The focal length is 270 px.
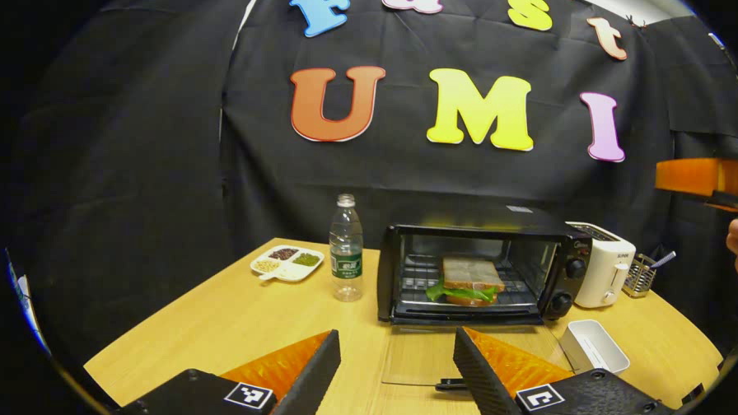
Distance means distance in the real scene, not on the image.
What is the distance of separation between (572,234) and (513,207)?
206 millimetres

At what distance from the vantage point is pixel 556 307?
1.037 feet

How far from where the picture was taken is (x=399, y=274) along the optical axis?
375mm

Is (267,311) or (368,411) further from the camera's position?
(267,311)

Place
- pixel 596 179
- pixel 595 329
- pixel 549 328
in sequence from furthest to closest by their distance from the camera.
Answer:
pixel 596 179 → pixel 549 328 → pixel 595 329

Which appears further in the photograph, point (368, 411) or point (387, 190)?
point (387, 190)

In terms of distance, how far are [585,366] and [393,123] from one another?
831mm

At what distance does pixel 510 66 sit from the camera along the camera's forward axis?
704 mm

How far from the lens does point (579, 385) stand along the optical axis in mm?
47

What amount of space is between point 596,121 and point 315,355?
1.043 m

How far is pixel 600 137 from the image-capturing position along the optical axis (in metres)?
0.614

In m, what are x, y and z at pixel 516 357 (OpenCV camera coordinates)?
(0.066, 0.079, 0.089)

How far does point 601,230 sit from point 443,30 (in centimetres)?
87.9

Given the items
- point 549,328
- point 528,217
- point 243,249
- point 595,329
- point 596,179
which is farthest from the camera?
point 243,249

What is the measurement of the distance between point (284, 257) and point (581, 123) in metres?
1.031

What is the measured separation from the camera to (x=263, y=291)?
0.483 m

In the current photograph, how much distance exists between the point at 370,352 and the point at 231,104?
969 millimetres

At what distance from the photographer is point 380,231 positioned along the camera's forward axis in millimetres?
839

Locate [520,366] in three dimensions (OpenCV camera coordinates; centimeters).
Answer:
(6.4, 7.9, 8.0)

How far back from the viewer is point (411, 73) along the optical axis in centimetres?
75.8

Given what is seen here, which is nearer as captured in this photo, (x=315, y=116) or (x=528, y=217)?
(x=528, y=217)

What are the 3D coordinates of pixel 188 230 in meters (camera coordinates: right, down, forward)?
(-0.600, 0.072, 0.717)

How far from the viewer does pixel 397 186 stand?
0.812m
